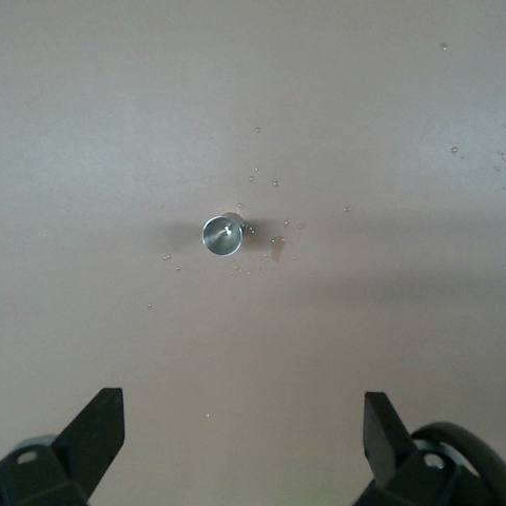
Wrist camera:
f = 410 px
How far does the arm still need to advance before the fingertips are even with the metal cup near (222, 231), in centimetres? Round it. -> Still 36 cm.
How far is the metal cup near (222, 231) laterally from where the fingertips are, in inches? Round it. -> Just about 2 in left.
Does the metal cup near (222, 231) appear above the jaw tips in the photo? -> Yes.
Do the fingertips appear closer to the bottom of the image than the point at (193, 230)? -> Yes.
